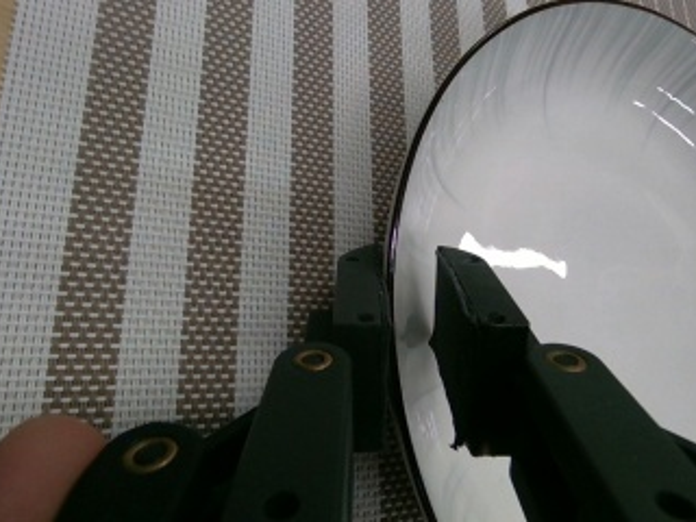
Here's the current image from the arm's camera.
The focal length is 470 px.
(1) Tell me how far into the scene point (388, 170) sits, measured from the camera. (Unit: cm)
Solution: 13.0
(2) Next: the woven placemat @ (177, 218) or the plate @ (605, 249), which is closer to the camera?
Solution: woven placemat
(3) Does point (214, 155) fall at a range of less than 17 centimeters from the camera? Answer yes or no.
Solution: Yes.
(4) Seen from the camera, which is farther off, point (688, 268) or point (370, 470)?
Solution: point (688, 268)
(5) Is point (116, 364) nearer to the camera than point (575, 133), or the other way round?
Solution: point (116, 364)
